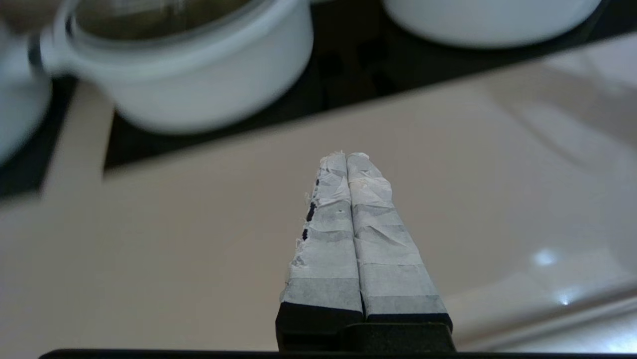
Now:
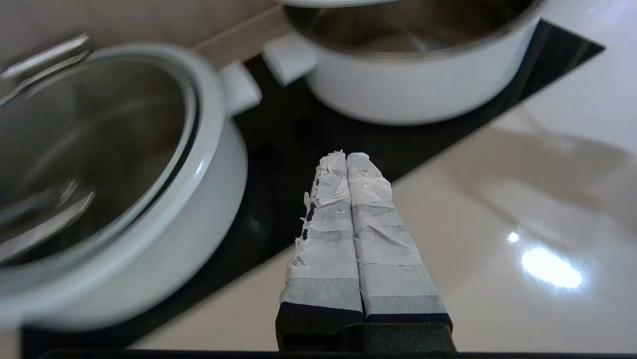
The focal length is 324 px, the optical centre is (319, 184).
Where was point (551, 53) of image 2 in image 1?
out of view
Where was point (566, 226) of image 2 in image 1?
[587, 147]
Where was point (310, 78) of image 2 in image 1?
out of view
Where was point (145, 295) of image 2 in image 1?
[208, 117]
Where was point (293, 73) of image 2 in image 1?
out of view
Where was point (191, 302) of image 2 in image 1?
[240, 135]
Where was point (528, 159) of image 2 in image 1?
[571, 91]
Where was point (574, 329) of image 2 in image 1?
[561, 218]
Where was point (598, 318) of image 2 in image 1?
[587, 215]
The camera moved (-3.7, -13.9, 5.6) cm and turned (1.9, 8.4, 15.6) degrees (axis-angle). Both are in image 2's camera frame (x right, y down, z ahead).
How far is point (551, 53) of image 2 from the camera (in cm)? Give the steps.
Same point in image 1: out of view, so can't triangulate
Depth by eye ≈ 45.3 cm
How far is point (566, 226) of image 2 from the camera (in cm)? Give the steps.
Same point in image 1: (587, 147)
Lens distortion: small
Corrected for the turn = (587, 147) rotated by (-1.9, -8.4, -15.6) degrees = (499, 103)
Parallax in y = 103 − 226 = -123 px
Pixels from centre = 103 − 184 = -81 px
Depth = (focal length × move down − pixels from centre × move ahead) / parallax = (324 × (-13.9) − (-81) × 5.6) / (-123) = (-4503.6 − (-453.6)) / (-123) = -4050 / (-123) = 32.9 cm
